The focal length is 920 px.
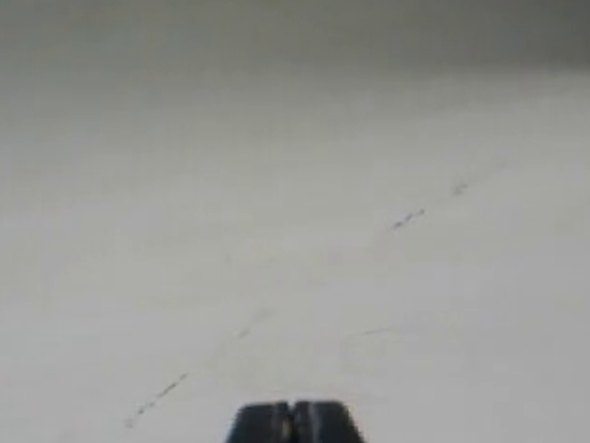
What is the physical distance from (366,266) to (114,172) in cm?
15.2

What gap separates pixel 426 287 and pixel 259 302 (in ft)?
0.21

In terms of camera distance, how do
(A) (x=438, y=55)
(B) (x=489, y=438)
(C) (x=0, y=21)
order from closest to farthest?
(B) (x=489, y=438) → (A) (x=438, y=55) → (C) (x=0, y=21)

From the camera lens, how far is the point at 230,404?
32.7 cm

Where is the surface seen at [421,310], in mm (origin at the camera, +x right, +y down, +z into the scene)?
(46, 32, 337)

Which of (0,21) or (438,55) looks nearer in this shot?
(438,55)

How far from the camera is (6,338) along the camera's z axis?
1.247 ft

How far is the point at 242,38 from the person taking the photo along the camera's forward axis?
0.51m

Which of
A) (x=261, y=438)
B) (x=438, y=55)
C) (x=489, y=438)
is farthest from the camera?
(x=438, y=55)

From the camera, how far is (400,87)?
1.450ft

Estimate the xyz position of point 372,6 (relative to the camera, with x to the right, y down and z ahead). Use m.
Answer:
(0.042, -0.116, 0.504)

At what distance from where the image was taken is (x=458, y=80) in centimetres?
43.6

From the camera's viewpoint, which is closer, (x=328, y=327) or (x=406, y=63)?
(x=328, y=327)

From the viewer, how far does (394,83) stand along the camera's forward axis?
0.45 metres

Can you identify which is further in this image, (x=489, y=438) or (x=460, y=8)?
(x=460, y=8)

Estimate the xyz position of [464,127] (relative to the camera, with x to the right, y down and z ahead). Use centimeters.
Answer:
(7.4, -4.1, 40.9)

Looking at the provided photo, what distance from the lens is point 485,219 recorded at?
1.194 ft

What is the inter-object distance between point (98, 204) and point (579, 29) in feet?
0.79

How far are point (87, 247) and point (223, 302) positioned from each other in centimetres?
8.1

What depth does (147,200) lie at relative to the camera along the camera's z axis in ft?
1.40

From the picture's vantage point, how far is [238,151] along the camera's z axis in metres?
0.44

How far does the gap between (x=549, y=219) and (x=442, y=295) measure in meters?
0.05

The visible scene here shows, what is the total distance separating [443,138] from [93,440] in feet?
0.64
